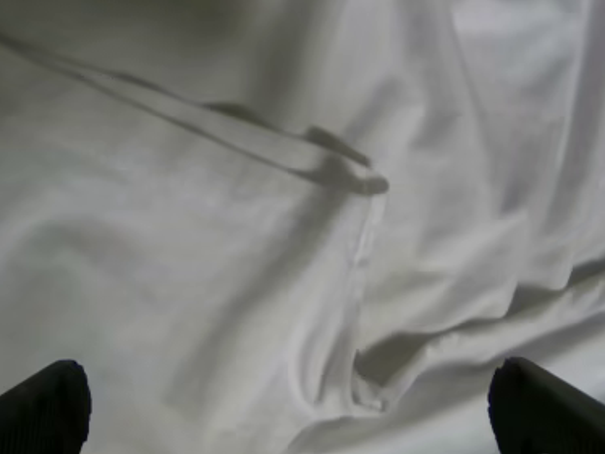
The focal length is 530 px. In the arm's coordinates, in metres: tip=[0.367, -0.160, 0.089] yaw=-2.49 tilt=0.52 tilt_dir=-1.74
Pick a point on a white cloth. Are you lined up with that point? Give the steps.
White cloth: at (544, 54)
Going straight down, the gripper lands at: (183, 267)
Offset right in the image ≈ 0.158 m
Offset up in the image ≈ 0.084 m
Image right, in the arm's axes = (cos(yaw), sin(yaw)) = (cos(-2.49), sin(-2.49)) = (-0.795, -0.606)
Image up, in the arm's axes = (-sin(yaw), cos(yaw)) = (0.606, -0.795)
Move = offset right * image right + offset up * image up = 0.158 * (-0.795, -0.606) + 0.084 * (0.606, -0.795) = (-0.075, -0.163) m
Target = tip + move = (0.367, -0.160) + (-0.075, -0.163) = (0.292, -0.323) m
Distance to move = sqrt((-0.075)^2 + (-0.163)^2) = 0.179 m
Lined up (within 0.02 m)? 0.179 >= 0.02, so no
